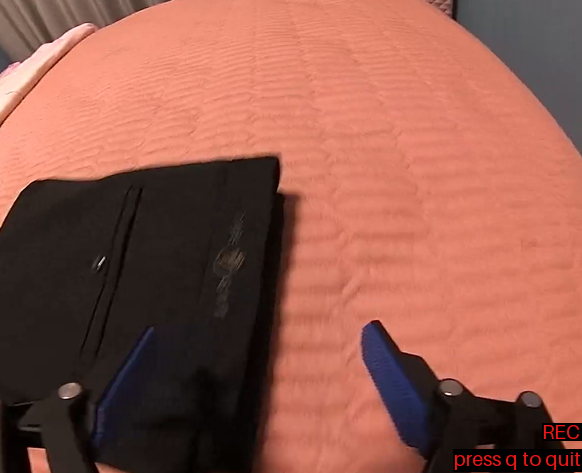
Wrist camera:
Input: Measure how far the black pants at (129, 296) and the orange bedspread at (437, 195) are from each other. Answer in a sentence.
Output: The distance from the black pants at (129, 296) to the orange bedspread at (437, 195) is 262 millimeters.
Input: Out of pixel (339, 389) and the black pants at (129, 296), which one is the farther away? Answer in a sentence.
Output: Of pixel (339, 389) and the black pants at (129, 296), the one farther from the camera is the black pants at (129, 296).
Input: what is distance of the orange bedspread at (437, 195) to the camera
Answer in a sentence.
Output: Measured from the camera, the orange bedspread at (437, 195) is 235 millimeters away.
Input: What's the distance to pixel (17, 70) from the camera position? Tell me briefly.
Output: The image puts pixel (17, 70) at a depth of 749 millimeters.
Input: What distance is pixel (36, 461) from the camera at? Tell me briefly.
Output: The camera is separated from pixel (36, 461) by 143 millimeters.
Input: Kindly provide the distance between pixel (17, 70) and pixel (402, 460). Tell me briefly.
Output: Between pixel (17, 70) and pixel (402, 460), the distance is 1549 millimeters.
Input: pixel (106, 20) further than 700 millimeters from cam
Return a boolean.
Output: True
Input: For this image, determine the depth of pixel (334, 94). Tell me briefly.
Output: Pixel (334, 94) appears at a camera distance of 317 millimeters.
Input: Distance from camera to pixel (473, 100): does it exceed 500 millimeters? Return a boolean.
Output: False
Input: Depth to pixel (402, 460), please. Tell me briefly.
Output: Pixel (402, 460) is at a depth of 143 millimeters.
